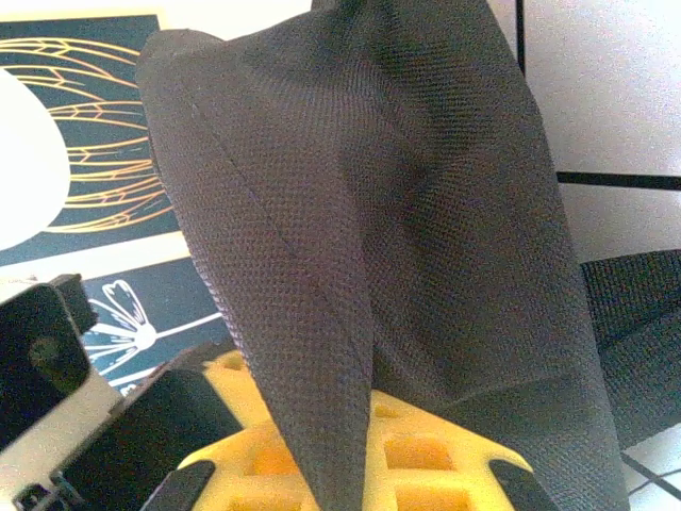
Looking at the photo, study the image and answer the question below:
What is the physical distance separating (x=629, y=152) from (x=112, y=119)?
0.650 metres

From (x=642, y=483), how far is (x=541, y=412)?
0.067 metres

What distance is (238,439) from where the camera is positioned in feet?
0.227

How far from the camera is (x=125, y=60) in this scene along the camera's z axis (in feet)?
1.925

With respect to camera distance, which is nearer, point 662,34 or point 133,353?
point 662,34

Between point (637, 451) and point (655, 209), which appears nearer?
point (655, 209)

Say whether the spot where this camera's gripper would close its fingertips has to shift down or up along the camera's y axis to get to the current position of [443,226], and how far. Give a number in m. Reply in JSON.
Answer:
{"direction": "up", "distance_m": 0.045}

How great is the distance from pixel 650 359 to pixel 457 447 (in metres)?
0.094

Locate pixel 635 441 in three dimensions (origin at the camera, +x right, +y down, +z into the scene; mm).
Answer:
(94, 58, 132)

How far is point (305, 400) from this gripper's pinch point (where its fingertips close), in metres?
0.032

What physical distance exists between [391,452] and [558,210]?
3.34 inches

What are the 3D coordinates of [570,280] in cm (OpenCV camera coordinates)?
(6.3, 0.6, 11.4)

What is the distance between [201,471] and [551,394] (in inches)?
3.79

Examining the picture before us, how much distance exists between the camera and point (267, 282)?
0.240 ft

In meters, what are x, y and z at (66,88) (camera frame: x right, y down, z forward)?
(-0.376, -0.235, 0.572)

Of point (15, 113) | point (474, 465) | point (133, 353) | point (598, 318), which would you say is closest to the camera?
point (474, 465)

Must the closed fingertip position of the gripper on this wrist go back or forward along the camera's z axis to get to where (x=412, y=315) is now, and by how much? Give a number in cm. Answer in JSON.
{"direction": "forward", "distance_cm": 3.2}

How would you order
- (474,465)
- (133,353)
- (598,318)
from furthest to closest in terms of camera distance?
(133,353)
(598,318)
(474,465)

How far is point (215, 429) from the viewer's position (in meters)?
0.179

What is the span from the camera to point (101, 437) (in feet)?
0.486

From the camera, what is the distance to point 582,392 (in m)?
0.112

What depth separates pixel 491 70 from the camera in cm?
12.6

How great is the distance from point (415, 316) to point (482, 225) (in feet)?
0.109

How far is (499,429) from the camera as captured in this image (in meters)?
0.120

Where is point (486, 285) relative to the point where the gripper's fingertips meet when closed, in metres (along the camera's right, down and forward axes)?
(0.041, -0.027, 0.029)

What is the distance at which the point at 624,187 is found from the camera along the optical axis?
0.419 ft
